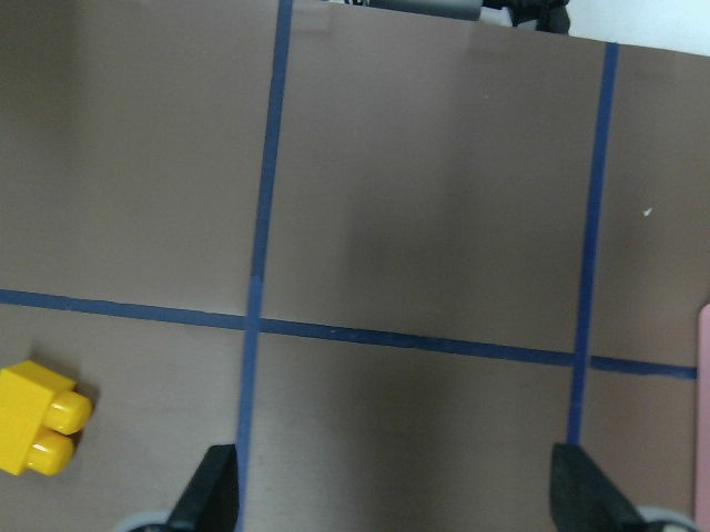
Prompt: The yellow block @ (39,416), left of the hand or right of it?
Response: left

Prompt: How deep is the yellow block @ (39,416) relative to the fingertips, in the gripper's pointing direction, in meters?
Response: 0.172 m

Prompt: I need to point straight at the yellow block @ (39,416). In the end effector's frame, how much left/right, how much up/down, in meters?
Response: 0.225 m left, 0.061 m down

